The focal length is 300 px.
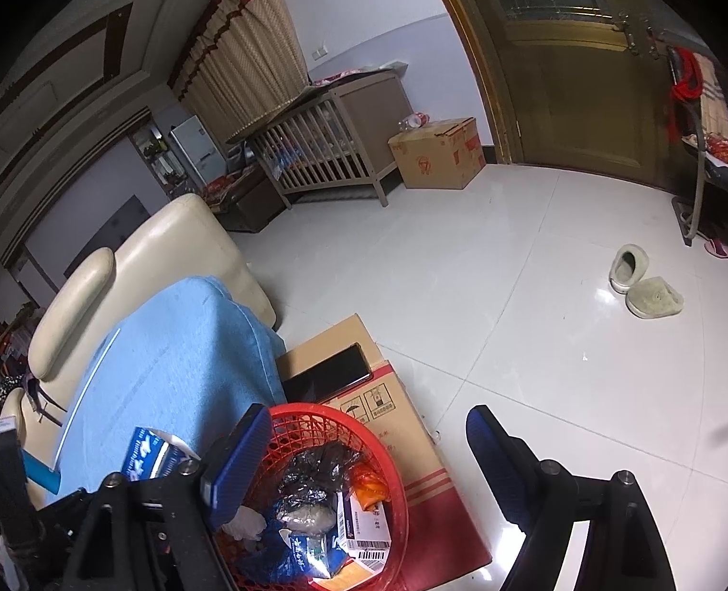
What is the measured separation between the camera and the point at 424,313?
1086 mm

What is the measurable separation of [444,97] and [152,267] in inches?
78.53

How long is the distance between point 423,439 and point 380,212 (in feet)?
5.471

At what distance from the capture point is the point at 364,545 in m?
0.193

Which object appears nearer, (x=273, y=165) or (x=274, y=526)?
(x=274, y=526)

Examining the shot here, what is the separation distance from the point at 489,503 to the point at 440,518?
0.441 m

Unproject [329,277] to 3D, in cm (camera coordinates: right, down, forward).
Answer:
(-18.2, -9.6, 152.8)

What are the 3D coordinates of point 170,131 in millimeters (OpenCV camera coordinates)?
(-2990, -2664, 3332)

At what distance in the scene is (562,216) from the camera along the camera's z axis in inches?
46.00

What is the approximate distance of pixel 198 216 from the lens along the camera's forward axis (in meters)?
0.868

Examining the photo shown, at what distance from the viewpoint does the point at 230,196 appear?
2.425 metres

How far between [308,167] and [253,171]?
0.763 meters

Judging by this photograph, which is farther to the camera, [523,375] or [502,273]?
[502,273]

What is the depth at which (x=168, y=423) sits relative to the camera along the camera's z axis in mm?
274

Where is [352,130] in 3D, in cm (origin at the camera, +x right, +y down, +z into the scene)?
(-6.9, -100.6, 157.9)

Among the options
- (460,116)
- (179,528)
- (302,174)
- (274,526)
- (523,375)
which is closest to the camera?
(179,528)

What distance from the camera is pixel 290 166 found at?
2216 mm

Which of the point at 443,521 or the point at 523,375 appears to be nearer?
the point at 443,521

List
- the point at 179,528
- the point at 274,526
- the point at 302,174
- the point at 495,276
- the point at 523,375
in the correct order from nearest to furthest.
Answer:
the point at 179,528
the point at 274,526
the point at 523,375
the point at 495,276
the point at 302,174

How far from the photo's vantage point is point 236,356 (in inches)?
14.79

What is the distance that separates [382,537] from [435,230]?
4.668 feet

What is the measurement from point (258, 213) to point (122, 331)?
215.0 centimetres

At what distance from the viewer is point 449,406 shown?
78.1 centimetres
